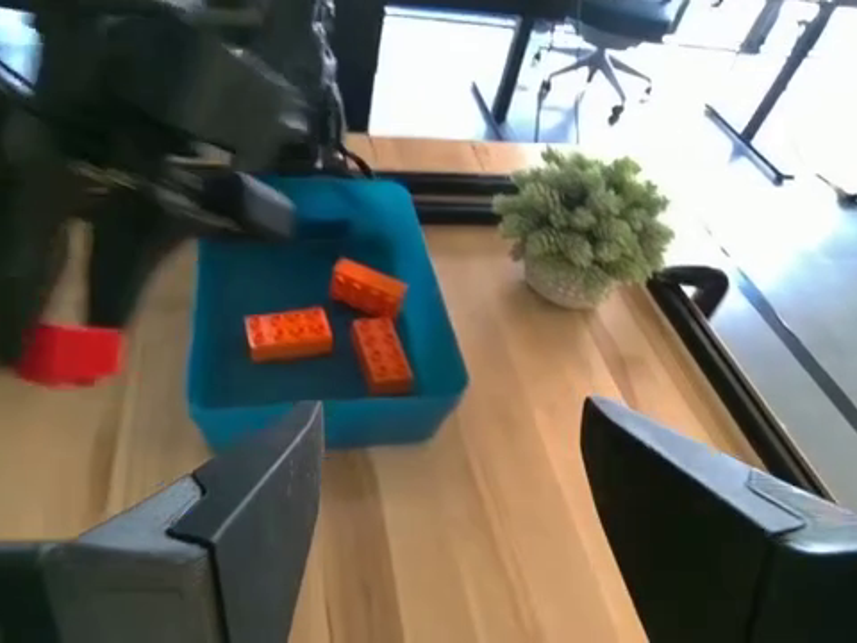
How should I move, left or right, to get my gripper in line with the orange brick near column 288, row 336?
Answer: Left
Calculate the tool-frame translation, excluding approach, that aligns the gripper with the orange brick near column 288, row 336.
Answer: Left: 0.103 m / down: 0.114 m
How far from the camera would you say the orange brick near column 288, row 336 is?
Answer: 0.456 m
